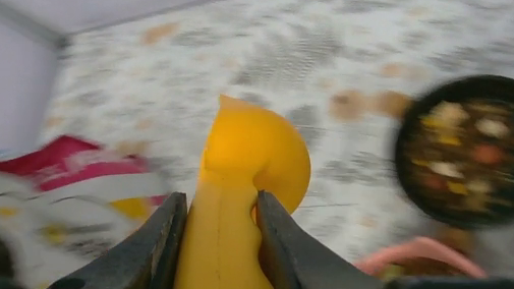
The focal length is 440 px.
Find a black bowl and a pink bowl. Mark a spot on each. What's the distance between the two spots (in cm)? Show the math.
Black bowl: at (491, 88), depth ≈ 35.7 cm
Pink bowl: at (418, 248), depth ≈ 33.9 cm
Offset in the image plane ≈ 14.4 cm
Depth offset = 35.7 - 33.9 = 1.8 cm
Total distance = √(offset in the image plane² + depth offset²) = √(14.4² + 1.8²) = 14.5 cm
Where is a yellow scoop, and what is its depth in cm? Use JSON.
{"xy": [253, 156], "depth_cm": 17.4}
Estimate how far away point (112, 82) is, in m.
0.759
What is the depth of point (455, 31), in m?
0.437
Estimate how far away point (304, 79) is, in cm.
52.5
